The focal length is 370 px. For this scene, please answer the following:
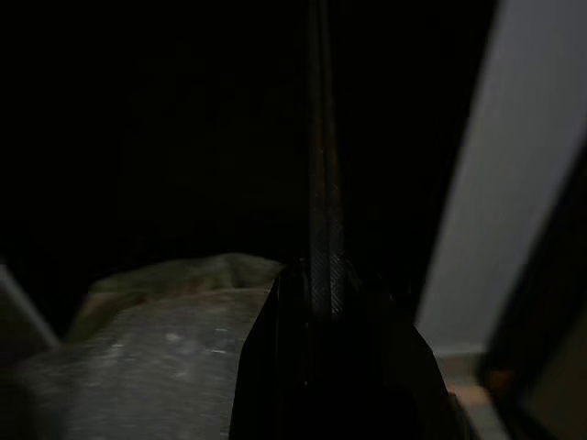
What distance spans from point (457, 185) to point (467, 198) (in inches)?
1.20

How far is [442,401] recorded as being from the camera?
6.4 cm

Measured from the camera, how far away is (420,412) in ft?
0.206

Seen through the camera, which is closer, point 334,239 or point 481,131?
point 334,239

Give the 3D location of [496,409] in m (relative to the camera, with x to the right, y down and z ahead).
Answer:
(0.433, 0.413, 0.793)

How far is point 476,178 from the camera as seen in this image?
21.58 inches

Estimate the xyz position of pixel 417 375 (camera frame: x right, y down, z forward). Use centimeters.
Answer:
(2.3, 2.9, 6.8)

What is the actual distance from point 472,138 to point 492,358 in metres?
0.516

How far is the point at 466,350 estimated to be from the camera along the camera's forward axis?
814 mm

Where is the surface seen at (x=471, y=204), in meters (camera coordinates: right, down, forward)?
(0.276, -0.018, 0.576)

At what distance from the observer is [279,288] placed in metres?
0.085

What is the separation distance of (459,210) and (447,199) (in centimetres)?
3.0

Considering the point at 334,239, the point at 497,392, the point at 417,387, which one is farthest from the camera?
the point at 497,392

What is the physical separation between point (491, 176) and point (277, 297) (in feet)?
1.813

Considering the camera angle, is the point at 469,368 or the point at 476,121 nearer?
the point at 476,121

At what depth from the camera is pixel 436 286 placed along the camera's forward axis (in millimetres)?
697

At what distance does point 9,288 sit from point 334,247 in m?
0.764

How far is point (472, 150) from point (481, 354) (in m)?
0.511

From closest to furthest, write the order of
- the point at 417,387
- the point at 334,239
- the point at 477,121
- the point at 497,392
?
the point at 417,387, the point at 334,239, the point at 477,121, the point at 497,392

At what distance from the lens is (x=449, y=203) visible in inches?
22.72

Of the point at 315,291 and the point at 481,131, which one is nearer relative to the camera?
the point at 315,291

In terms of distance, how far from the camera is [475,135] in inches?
20.07

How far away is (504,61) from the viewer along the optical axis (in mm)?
453
